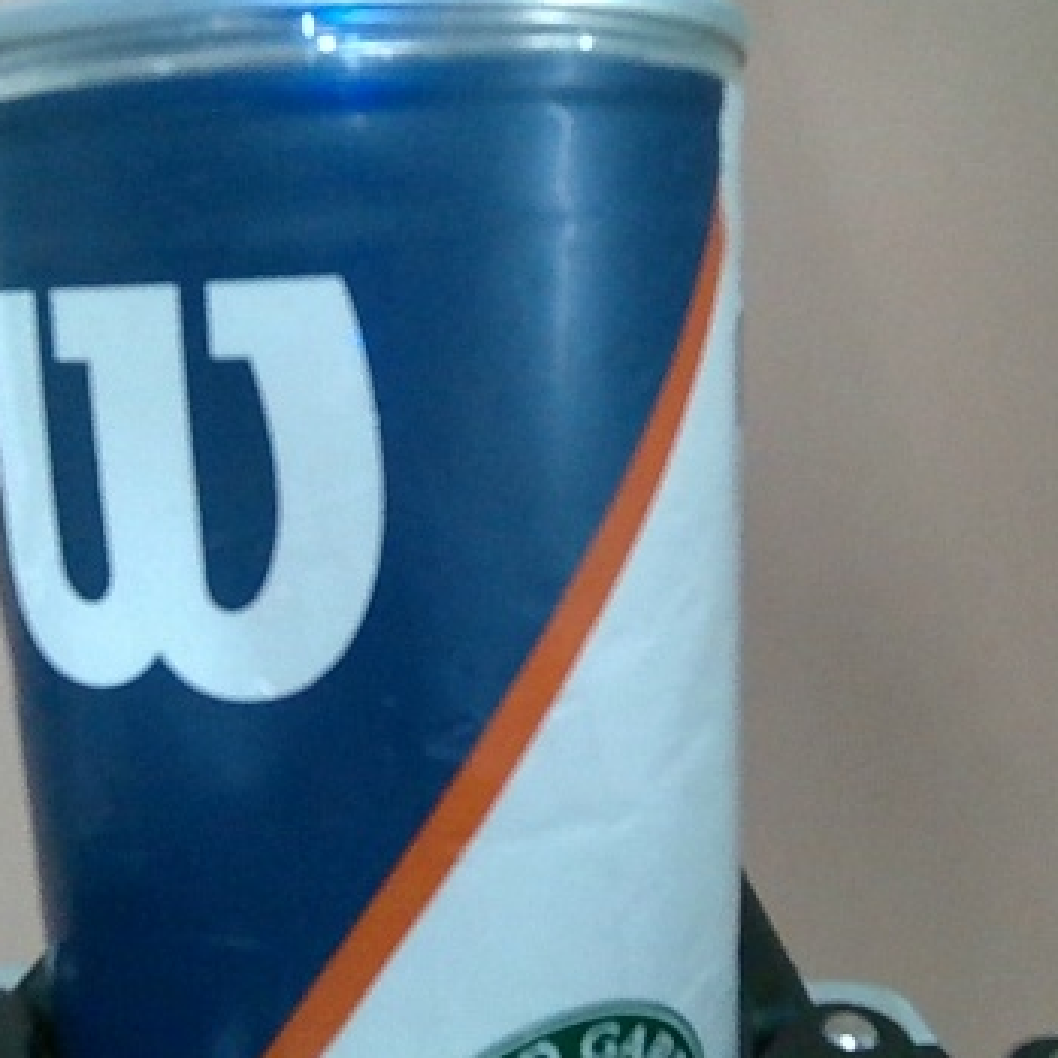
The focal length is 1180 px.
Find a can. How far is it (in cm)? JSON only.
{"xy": [343, 255], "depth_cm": 7.8}
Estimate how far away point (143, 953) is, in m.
0.094
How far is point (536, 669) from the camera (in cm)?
8.9
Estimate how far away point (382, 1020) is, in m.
0.092
